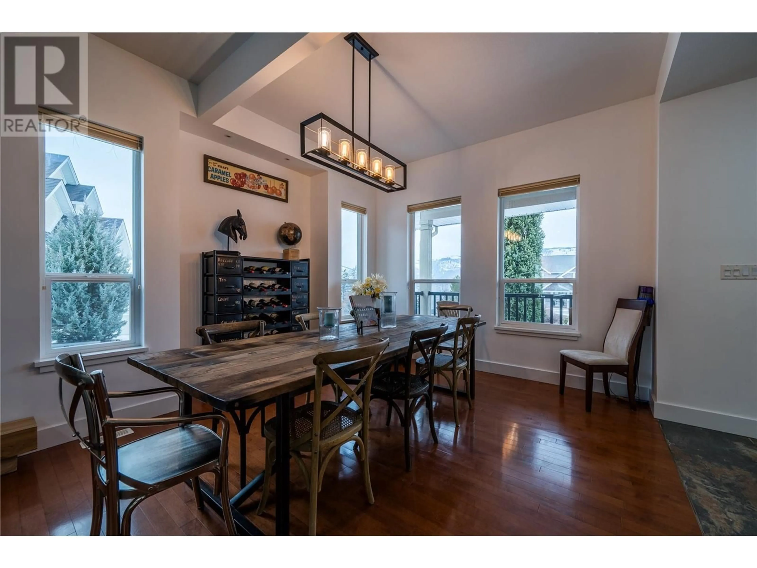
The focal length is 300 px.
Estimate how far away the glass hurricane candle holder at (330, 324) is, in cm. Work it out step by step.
Opposite edges: (329, 307), (329, 340)
Actual span ~ 24.4 cm
Span in the image = 340 - 307 = 33 px
Distance = focal length * actual span / span in the image = 300 * 24.4 / 33 = 221.8 cm
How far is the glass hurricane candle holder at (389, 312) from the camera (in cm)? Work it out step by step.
Opposite edges: (388, 291), (388, 328)
Actual span ~ 33.5 cm
Span in the image = 328 - 291 = 37 px
Distance = focal length * actual span / span in the image = 300 * 33.5 / 37 = 271.6 cm
